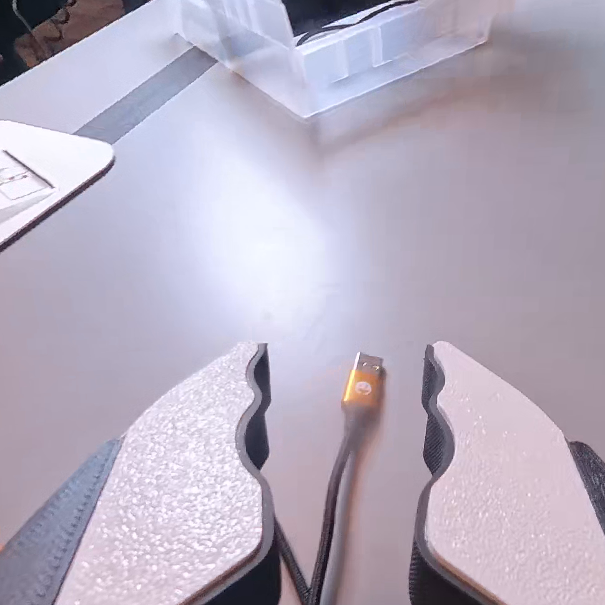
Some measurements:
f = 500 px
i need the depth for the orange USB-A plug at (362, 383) The orange USB-A plug at (362, 383) sits about 21.6cm away.
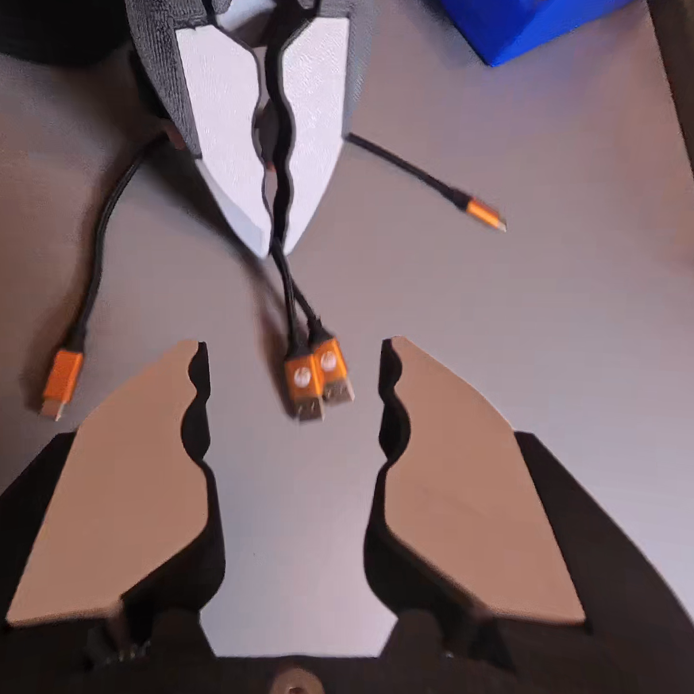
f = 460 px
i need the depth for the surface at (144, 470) The surface at (144, 470) sits about 7.8cm away.
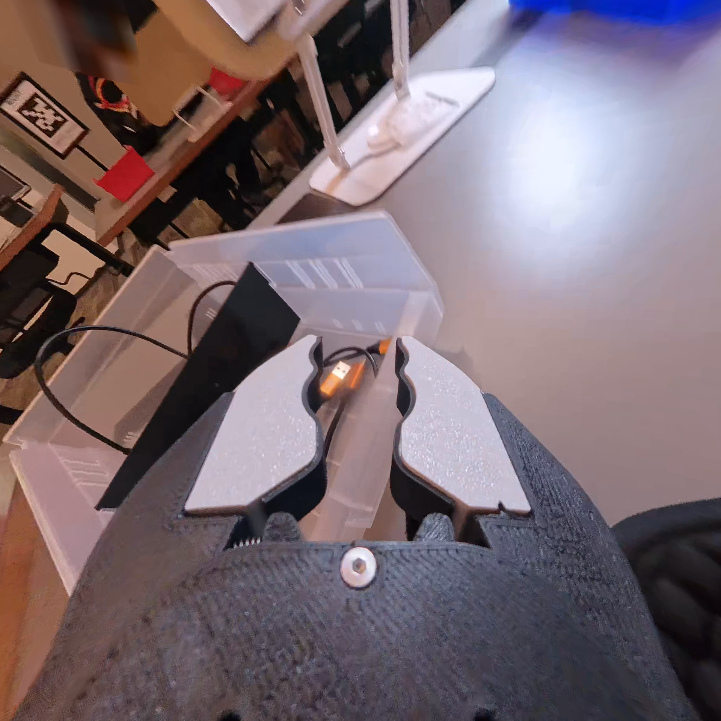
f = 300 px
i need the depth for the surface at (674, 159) The surface at (674, 159) sits about 20.5cm away.
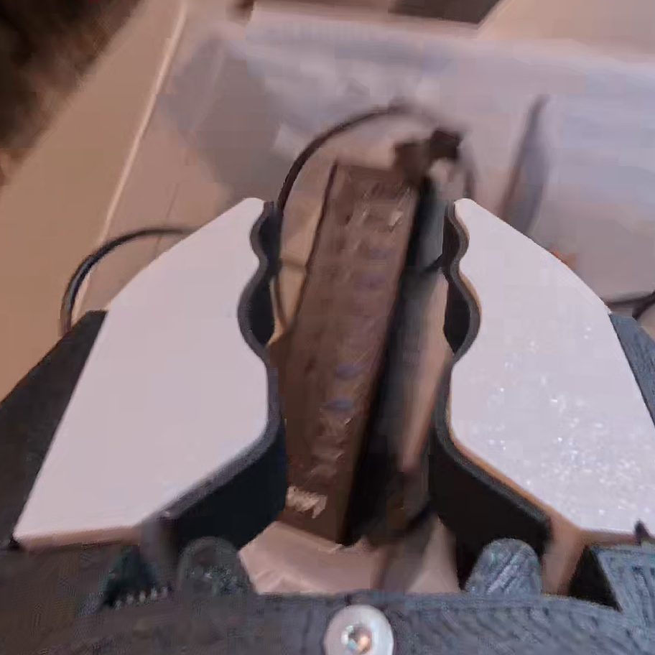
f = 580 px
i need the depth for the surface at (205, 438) The surface at (205, 438) sits about 7.6cm away.
